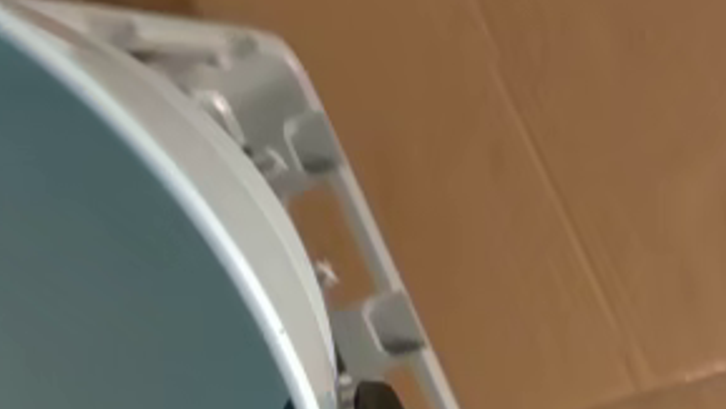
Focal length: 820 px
**Question:** Need the closer of the surface at (x=320, y=26) and the surface at (x=106, y=31) to the camera.
**Answer:** surface at (x=106, y=31)

**Question:** does the camera sit more than 360 millimeters from the surface at (x=425, y=169)
Return a boolean.
**Answer:** True

**Question:** Depth comparison between the surface at (x=94, y=390) and the surface at (x=408, y=116): which is farther?
**Answer:** surface at (x=408, y=116)

**Question:** Quick one: depth of the surface at (x=576, y=317) in mm? Leave out the unit.
**Answer:** 490

**Question:** What's the z-distance of the surface at (x=631, y=257) from the camera in mm? Leave out the unit.
**Answer:** 475

